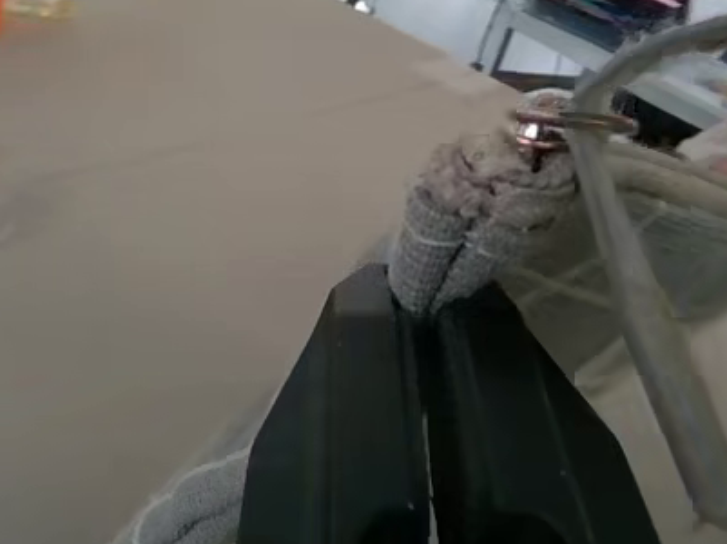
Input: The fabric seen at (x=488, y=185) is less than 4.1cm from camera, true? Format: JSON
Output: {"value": false}
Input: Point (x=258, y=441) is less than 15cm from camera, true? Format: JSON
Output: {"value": true}
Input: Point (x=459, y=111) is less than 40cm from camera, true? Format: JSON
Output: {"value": false}
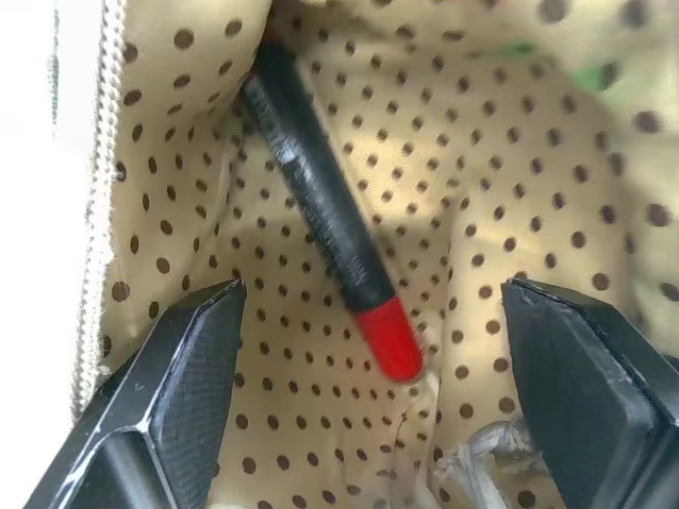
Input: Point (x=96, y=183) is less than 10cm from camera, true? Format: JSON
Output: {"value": true}
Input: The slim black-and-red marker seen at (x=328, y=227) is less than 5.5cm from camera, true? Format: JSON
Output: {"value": false}
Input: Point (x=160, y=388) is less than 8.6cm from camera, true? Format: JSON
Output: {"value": true}
